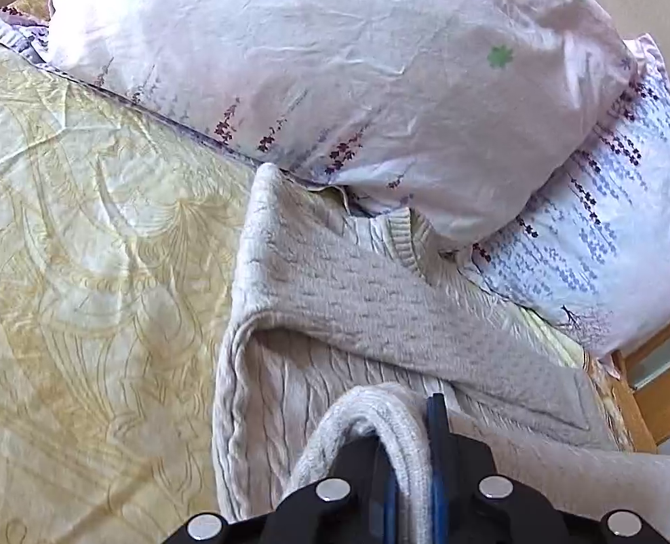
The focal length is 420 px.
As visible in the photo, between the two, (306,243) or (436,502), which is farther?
(306,243)

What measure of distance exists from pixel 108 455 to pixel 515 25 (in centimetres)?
38.9

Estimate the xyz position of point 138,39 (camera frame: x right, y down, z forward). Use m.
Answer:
(-0.152, -0.169, 0.247)

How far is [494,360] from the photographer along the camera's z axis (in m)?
0.344

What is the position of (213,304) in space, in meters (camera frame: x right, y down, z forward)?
(-0.069, 0.017, 0.229)

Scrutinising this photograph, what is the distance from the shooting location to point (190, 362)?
19.2 cm

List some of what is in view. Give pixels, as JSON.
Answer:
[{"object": "bed", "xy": [10, 270]}, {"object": "beige cable-knit sweater", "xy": [349, 298]}]

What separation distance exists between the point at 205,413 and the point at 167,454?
3.0 cm

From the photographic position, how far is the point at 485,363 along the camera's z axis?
1.084 feet

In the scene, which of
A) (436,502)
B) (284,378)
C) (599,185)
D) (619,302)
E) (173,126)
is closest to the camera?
(436,502)

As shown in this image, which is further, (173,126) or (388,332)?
(173,126)

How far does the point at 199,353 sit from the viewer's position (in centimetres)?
20.1

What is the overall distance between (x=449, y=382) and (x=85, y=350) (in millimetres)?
244

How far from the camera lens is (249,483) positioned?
0.157m

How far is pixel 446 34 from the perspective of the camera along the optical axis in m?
0.271

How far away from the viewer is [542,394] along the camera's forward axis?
36.7 centimetres

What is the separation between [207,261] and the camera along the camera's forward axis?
0.819 feet

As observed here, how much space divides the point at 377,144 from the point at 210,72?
14.8cm
